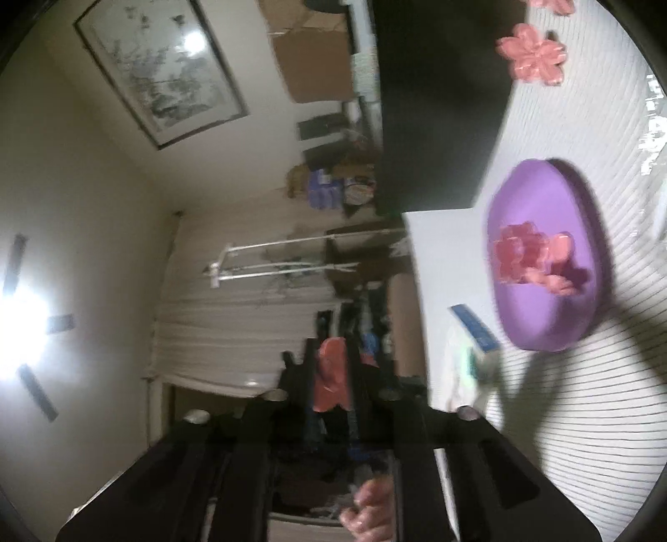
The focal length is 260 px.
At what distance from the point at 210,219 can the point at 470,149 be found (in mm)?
2611

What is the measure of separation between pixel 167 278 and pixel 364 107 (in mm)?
2538

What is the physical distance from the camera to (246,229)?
7.360ft

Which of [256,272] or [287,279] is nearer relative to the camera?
[256,272]

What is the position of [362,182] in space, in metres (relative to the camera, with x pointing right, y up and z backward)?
(0.257, 0.697, -1.799)

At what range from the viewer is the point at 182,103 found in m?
1.395

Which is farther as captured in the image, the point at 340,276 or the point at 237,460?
the point at 340,276

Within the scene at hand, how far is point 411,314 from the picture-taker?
1.052 meters

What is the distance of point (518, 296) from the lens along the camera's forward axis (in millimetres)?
177

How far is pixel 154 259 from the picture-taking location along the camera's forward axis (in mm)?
2162

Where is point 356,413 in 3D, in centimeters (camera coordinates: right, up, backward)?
(0.9, -4.3, -7.3)

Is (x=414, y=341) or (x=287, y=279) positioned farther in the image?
(x=287, y=279)

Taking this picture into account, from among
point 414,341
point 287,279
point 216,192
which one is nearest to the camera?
point 414,341

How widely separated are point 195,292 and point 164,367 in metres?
0.800

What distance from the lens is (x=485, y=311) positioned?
262 mm

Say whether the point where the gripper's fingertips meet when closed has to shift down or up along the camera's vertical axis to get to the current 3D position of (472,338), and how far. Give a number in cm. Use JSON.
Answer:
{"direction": "down", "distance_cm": 3.4}

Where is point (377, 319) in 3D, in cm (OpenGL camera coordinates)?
(23.7, -20.3, -120.7)

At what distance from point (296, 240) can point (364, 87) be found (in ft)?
4.344

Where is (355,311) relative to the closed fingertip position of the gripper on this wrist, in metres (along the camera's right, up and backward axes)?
(0.141, -0.144, -1.193)

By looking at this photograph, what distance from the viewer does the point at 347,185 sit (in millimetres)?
1822

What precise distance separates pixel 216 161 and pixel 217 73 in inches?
33.69

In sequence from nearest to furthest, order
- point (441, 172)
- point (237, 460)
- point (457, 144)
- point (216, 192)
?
point (237, 460) < point (457, 144) < point (441, 172) < point (216, 192)

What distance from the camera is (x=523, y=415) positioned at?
0.155m

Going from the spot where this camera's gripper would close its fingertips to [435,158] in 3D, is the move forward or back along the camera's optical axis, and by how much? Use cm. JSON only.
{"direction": "forward", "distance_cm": 7.6}

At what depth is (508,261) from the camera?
0.509 ft

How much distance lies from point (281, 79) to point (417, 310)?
1675mm

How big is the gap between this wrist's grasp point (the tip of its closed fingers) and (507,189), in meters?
0.172
